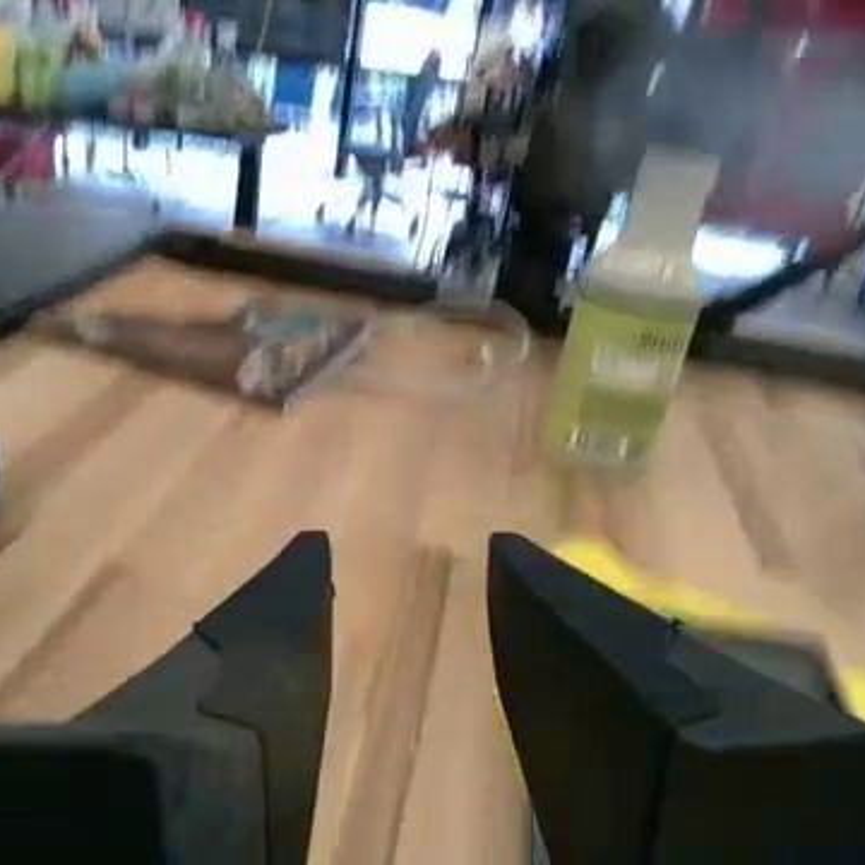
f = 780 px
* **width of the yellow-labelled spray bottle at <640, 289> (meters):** 0.067
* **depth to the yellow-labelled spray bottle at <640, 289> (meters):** 0.432
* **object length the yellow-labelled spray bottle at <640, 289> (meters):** 0.190
